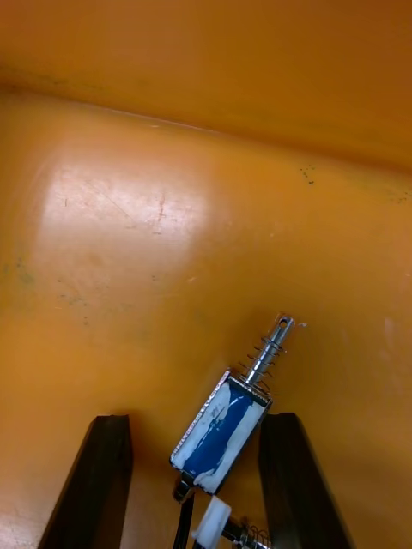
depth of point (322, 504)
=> Maybe 7.0 cm.
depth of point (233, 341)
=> Maybe 10.7 cm.
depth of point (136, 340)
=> Maybe 10.8 cm.
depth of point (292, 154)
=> Maybe 10.9 cm.
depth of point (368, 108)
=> Maybe 8.1 cm.
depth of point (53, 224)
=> Maybe 11.0 cm.
